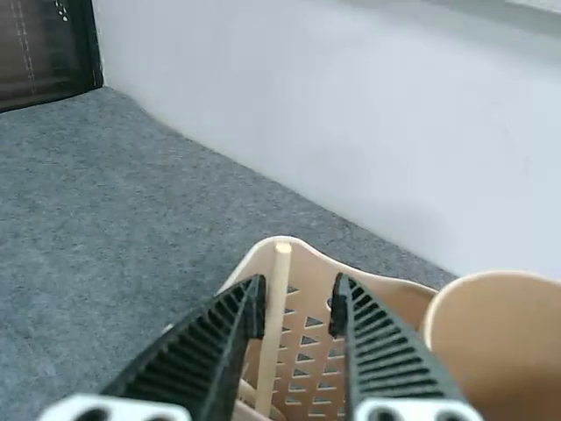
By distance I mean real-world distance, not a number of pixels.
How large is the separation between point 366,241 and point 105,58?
469 mm

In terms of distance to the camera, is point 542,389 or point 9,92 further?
point 9,92

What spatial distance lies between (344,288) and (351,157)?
12.20 inches

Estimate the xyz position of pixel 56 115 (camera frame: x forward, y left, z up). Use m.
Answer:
(0.545, 0.321, 0.131)

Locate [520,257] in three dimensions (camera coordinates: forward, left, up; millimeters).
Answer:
(355, -205, -42)

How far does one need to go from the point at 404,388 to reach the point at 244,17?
0.41m

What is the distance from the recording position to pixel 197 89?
1.643 feet

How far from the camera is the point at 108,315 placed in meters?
0.31

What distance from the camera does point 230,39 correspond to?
0.43 m

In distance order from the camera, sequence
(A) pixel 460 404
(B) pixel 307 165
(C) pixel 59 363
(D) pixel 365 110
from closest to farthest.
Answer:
(A) pixel 460 404 < (C) pixel 59 363 < (D) pixel 365 110 < (B) pixel 307 165

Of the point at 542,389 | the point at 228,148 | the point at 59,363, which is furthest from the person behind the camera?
the point at 228,148

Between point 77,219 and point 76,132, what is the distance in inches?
7.17

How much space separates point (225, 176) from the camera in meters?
0.48

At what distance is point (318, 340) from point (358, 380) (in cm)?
12.3

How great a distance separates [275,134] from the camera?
460mm

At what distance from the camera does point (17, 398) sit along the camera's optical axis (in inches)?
9.96

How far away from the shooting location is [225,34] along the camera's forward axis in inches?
17.15

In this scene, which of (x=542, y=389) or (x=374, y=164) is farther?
(x=374, y=164)

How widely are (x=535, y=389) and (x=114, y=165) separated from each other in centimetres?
45.8

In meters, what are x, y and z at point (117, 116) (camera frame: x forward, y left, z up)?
(0.569, 0.248, 0.136)

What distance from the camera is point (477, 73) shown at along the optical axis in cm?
30.8

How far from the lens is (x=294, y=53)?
1.299 ft
